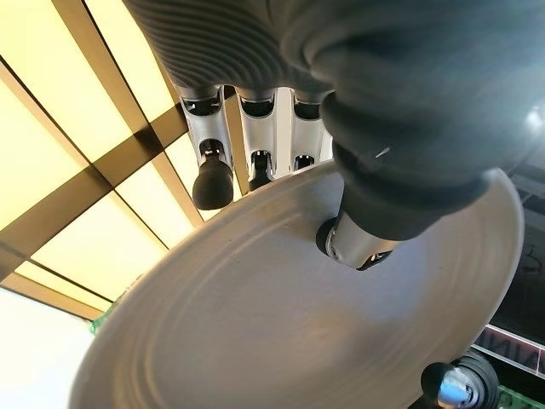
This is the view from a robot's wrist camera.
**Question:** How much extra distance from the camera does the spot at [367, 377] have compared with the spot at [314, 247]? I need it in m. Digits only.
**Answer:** 0.09

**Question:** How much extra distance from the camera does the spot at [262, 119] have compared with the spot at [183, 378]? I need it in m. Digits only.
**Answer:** 0.04

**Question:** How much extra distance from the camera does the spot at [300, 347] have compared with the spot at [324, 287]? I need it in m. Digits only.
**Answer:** 0.03

